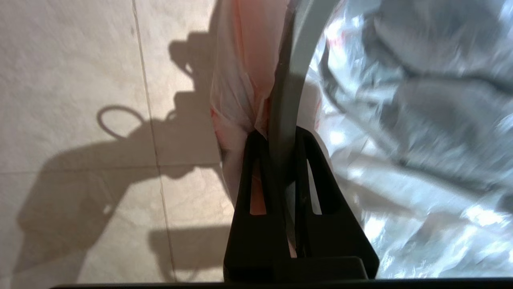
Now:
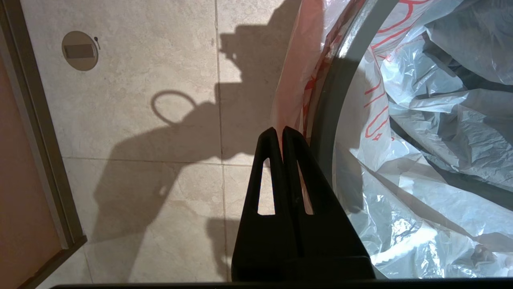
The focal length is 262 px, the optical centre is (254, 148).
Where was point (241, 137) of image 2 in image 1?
[175, 134]
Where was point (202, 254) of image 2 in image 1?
[147, 268]
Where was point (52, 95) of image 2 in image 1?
out of view
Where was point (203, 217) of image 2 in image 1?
[142, 227]
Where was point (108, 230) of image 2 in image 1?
[27, 257]
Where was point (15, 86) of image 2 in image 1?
out of view
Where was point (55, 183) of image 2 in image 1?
out of view
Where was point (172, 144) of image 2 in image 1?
[97, 148]
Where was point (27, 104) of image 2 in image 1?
out of view
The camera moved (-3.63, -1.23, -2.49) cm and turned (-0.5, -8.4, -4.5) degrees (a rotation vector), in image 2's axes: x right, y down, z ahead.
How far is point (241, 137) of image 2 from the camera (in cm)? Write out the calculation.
Same point in image 1: (175, 134)
Lens distortion: small
With the camera's turn undone = (175, 134) rotated by (0.5, 8.4, 4.5) degrees = (217, 128)
Disparity in x = 217 - 241 = -24 px
Pixels from centre = 217 - 254 = -37 px
Depth = (focal length * move right - pixels from centre * move ahead) / disparity = (262 * (-3.63) - (-37) * (-2.49)) / (-24) = (-951.06 - 92.13) / (-24) = -1043.19 / (-24) = 43.5 cm
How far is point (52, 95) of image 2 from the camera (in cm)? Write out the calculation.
Same point in image 1: out of view, so can't triangulate
Estimated depth ~ 45.1 cm
